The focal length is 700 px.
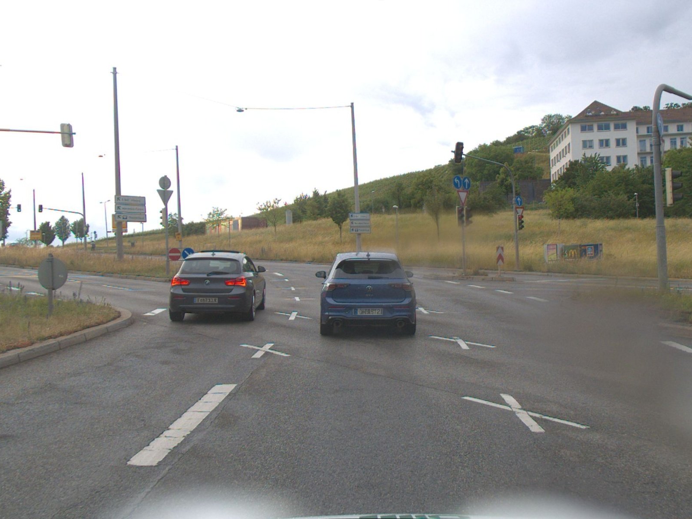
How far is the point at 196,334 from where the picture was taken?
13.4 meters

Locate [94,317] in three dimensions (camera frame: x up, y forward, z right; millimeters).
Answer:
(-1110, 14234, -5014)

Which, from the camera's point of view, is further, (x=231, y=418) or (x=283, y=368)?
(x=283, y=368)

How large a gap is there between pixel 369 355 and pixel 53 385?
4.58 m

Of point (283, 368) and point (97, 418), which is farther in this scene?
point (283, 368)

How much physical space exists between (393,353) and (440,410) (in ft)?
14.4

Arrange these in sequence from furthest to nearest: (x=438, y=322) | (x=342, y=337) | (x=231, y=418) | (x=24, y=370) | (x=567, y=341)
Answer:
(x=438, y=322), (x=342, y=337), (x=567, y=341), (x=24, y=370), (x=231, y=418)

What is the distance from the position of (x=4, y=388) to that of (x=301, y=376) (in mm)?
3419

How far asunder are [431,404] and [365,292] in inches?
188

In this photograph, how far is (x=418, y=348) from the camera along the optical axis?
36.9ft

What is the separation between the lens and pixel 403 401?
7361 millimetres

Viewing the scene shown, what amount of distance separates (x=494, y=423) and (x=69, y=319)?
9.65 metres

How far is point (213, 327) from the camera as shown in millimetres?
14247

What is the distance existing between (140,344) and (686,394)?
27.2ft

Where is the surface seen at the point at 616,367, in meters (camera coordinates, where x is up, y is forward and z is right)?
(-1.41, 9.40, 3.70)

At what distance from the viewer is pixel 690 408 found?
6897 mm

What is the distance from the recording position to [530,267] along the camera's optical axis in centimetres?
3950

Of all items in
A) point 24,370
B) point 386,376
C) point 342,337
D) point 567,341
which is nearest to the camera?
point 386,376

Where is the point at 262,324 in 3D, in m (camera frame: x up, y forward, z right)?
(-1.29, 14.77, -1.75)

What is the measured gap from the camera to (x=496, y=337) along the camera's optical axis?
12.3 m

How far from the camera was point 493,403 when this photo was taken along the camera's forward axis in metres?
7.21

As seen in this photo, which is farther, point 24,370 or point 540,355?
point 540,355

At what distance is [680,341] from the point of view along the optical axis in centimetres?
1145
